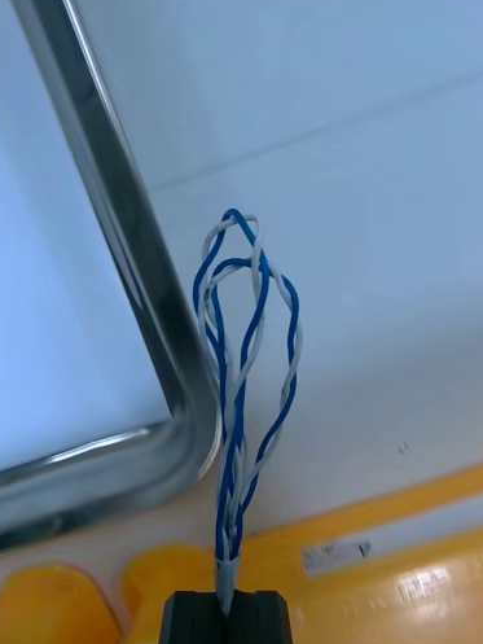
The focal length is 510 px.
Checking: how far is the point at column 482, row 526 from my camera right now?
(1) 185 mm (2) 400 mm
1
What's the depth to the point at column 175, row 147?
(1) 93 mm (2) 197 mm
2
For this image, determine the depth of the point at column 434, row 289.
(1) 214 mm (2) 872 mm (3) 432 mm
1
